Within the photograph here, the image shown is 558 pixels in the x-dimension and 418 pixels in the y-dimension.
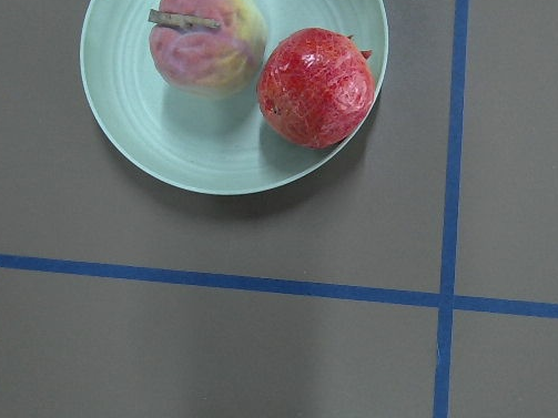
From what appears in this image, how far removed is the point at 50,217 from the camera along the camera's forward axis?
1.321ft

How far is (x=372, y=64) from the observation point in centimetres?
37.7

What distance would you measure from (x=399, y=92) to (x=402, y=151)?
47mm

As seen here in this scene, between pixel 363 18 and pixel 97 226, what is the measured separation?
25.9 centimetres

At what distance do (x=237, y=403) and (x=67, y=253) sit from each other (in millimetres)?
173

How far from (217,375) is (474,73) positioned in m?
0.300

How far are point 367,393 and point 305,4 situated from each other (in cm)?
30.0

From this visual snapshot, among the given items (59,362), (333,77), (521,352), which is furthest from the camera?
(59,362)

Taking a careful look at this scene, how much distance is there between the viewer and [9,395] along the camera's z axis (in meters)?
0.386

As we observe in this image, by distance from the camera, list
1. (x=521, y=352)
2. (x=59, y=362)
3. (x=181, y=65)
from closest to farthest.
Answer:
(x=181, y=65), (x=521, y=352), (x=59, y=362)

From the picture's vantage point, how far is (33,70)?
0.420m

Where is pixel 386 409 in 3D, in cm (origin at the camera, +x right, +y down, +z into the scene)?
(7.7, 14.4, 36.5)

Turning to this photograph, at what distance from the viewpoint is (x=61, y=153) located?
1.342 feet

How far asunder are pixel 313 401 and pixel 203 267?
12.7 cm

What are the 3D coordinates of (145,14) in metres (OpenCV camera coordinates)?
(-0.106, -0.155, 0.412)

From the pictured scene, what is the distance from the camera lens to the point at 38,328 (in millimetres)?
392

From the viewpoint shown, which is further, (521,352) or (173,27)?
(521,352)

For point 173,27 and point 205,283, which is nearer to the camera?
point 173,27

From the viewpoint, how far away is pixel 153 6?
41.3 cm

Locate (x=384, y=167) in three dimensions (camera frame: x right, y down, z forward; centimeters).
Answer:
(8.0, -3.1, 38.9)

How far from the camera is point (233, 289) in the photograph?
1.263 ft

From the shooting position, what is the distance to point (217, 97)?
362 millimetres

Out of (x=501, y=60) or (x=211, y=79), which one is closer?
(x=211, y=79)
